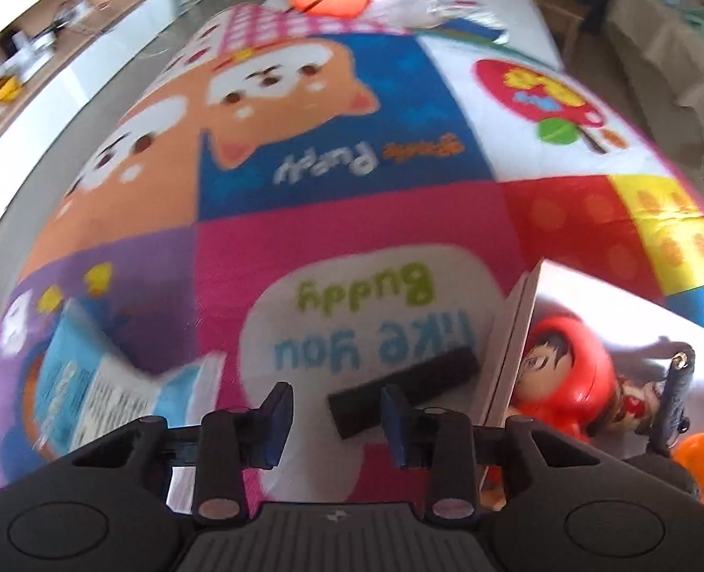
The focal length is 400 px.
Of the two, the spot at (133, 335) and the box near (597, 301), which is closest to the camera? box near (597, 301)
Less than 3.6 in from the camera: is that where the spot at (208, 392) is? no
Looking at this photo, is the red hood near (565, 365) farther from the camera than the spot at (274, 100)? no
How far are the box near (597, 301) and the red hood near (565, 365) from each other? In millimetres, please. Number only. 30
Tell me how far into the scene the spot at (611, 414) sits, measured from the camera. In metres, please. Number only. 0.146
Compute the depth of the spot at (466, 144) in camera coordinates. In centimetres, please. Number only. 25.0
